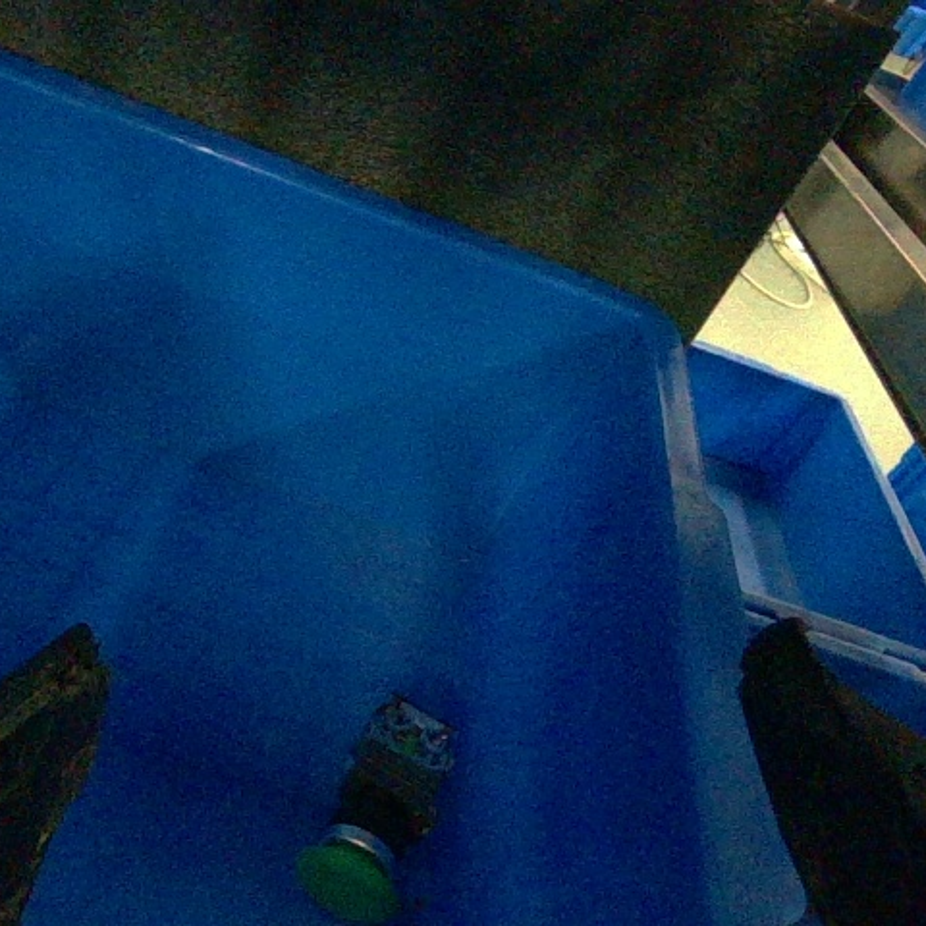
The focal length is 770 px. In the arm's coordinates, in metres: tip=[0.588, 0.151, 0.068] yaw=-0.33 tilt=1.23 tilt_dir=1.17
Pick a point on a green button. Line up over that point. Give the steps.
Green button: at (379, 820)
Where the gripper would land: below the picture
Offset right in the picture ≈ 0.040 m
Offset up in the picture ≈ 0.033 m
Picture right, in the arm's axes = (cos(yaw), sin(yaw)) = (cos(-0.33), sin(-0.33)) = (0.946, -0.324)
Picture up, in the arm's axes = (-sin(yaw), cos(yaw)) = (0.324, 0.946)
Move = offset right × picture right + offset up × picture up = 0.040 × (0.946, -0.324) + 0.033 × (0.324, 0.946) = (0.049, 0.018) m
Goal = tip + move = (0.588, 0.151) + (0.049, 0.018) = (0.637, 0.169) m
Distance to move = √(0.049² + 0.018²) = 0.052 m
Already lined up (within 0.02 m)? 0.052 ≥ 0.02, so no
